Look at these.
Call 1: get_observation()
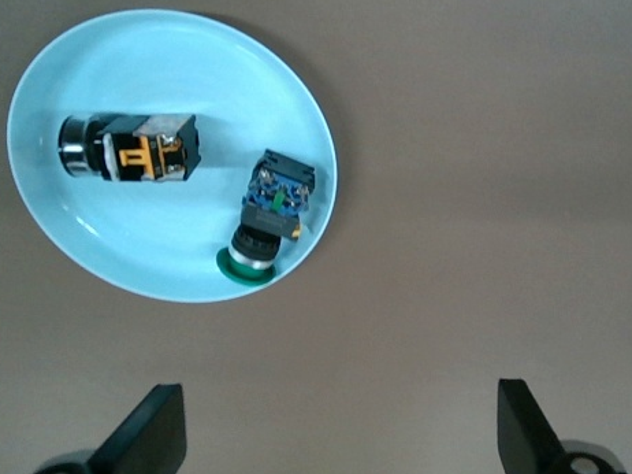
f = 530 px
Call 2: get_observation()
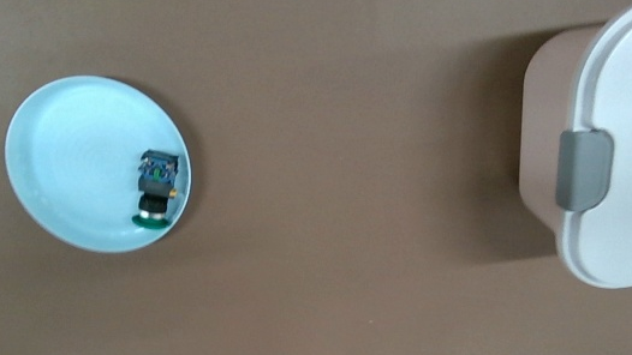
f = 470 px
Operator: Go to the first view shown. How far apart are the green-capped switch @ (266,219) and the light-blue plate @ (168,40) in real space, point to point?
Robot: 11.4 cm
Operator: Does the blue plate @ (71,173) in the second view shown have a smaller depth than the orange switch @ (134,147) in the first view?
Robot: No
